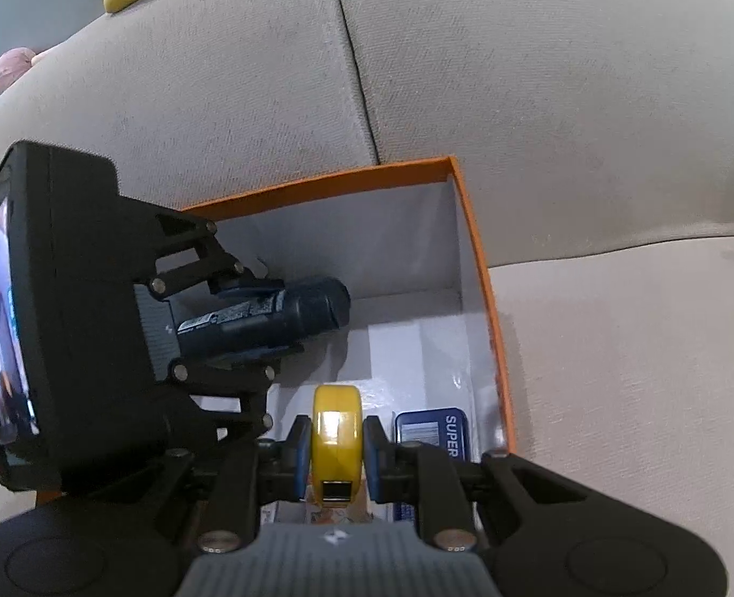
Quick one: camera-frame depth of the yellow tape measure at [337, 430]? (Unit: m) Its depth is about 0.120 m.
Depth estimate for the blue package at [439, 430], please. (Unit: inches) It's 7.4 in away.
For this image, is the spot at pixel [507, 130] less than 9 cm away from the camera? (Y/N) N
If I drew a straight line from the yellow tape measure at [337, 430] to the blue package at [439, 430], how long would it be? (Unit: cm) It's about 8.6 cm.
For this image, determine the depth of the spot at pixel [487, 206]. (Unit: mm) Looks like 242 mm.
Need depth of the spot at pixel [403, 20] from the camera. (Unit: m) About 0.197 m.
